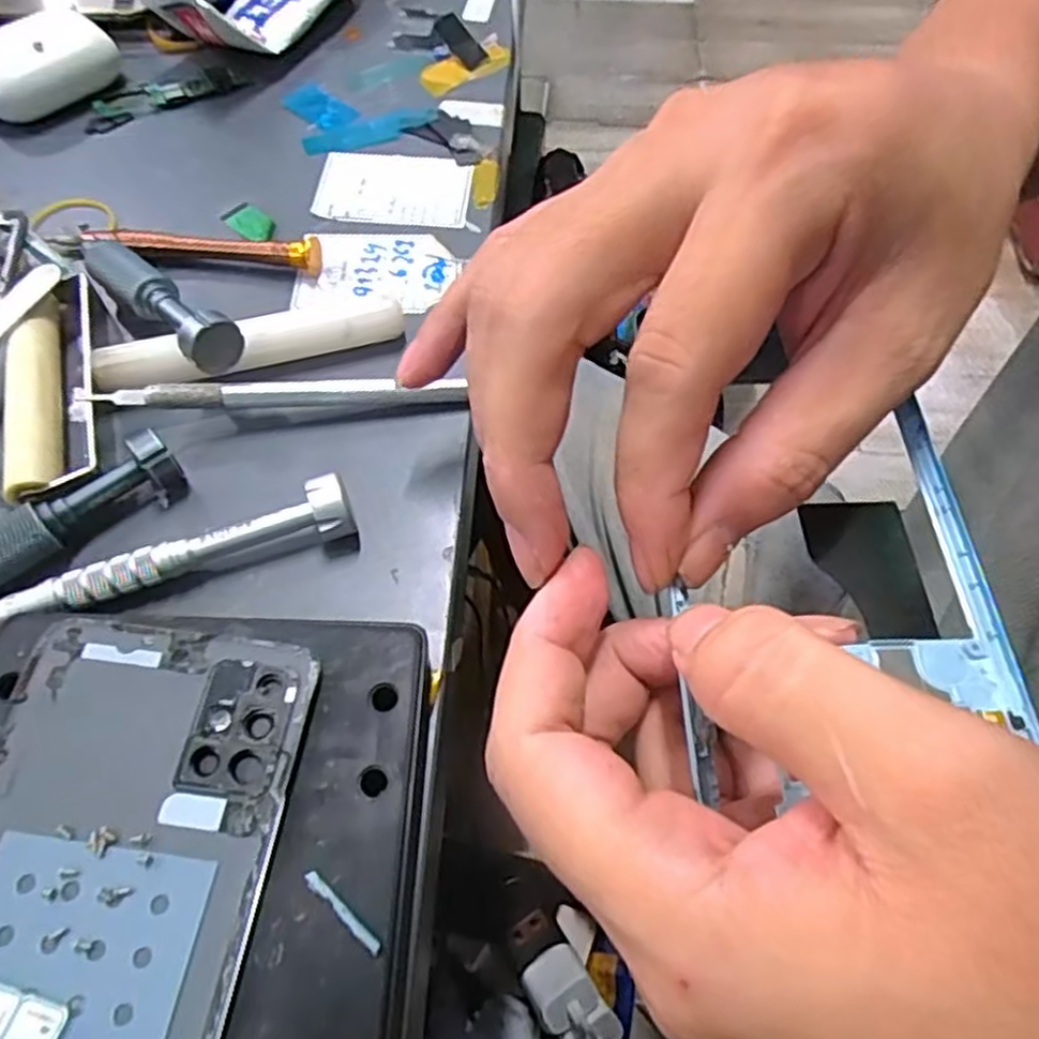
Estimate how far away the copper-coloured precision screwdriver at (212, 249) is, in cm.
28.2
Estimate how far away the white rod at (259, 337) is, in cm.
25.4
